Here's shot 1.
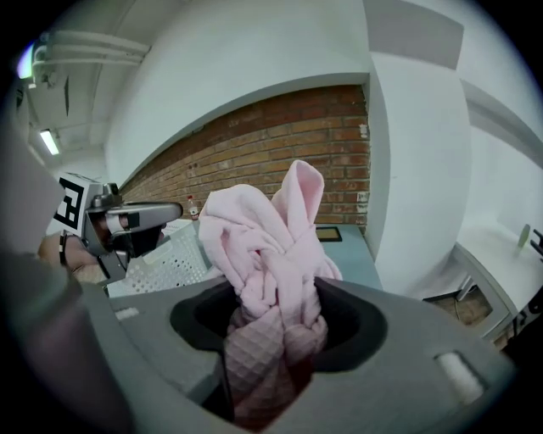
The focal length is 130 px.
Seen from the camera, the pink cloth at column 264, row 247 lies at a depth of 93 millimeters.
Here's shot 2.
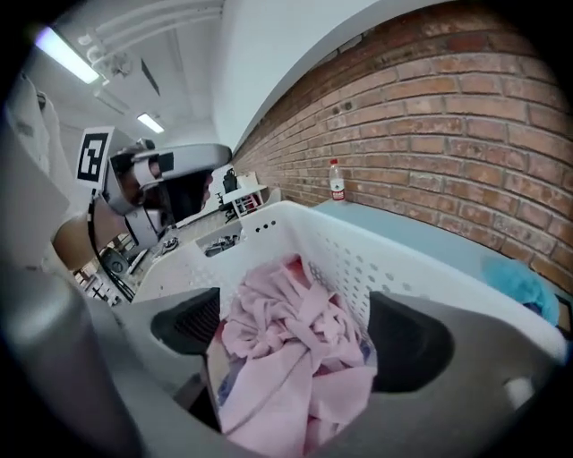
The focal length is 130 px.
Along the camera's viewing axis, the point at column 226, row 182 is 3289 millimeters out.
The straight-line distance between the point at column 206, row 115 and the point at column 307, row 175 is 3775 millimeters.
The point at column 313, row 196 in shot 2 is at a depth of 941 millimeters.
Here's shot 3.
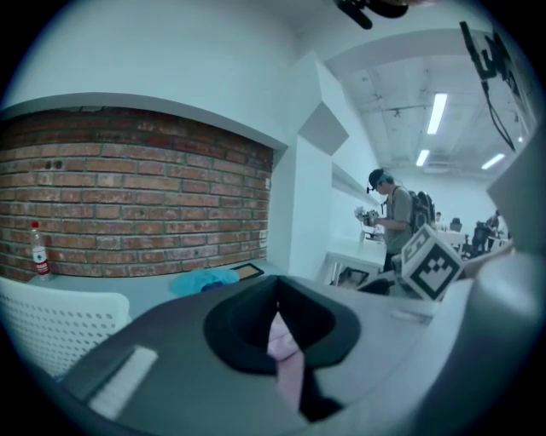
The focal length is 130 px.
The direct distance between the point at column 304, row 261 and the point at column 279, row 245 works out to 185 millimeters.
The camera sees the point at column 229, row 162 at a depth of 597 millimeters.
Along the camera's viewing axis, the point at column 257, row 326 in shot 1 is 71 millimeters out.
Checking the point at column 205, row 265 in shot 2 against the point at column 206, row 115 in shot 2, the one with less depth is the point at column 205, row 265 in shot 2.
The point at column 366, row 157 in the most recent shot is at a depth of 1977 millimeters.
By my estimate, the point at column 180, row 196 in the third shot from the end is 1024 millimeters from the camera.
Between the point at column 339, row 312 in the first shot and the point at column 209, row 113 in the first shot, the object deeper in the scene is the point at column 209, row 113 in the first shot.
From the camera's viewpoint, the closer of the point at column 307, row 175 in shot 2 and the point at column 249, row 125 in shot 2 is the point at column 307, row 175 in shot 2.
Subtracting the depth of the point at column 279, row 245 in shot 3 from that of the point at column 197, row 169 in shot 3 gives -215 millimeters.
